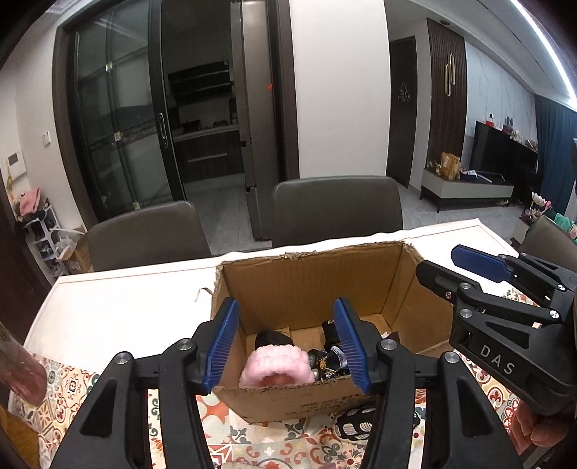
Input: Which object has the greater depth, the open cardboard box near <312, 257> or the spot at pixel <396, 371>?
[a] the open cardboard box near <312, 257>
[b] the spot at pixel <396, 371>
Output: a
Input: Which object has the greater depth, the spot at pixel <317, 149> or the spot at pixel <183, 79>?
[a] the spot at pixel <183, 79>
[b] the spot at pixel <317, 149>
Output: a
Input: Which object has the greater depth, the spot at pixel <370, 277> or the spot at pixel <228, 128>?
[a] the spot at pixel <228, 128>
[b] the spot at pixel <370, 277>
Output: a
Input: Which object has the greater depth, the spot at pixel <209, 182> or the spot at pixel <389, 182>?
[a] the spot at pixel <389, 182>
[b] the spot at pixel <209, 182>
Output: b
